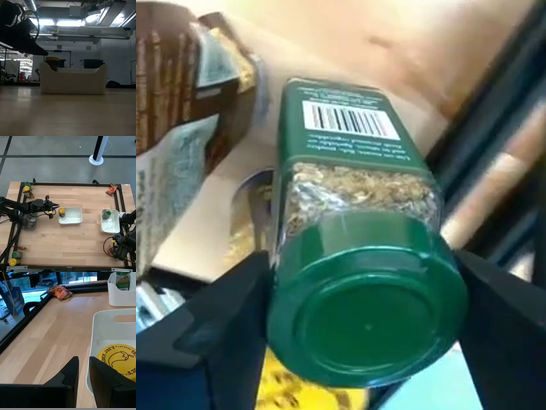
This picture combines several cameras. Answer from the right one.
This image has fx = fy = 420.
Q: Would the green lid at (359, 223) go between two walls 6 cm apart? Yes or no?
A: yes
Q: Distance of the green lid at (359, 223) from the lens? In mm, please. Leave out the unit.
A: 91
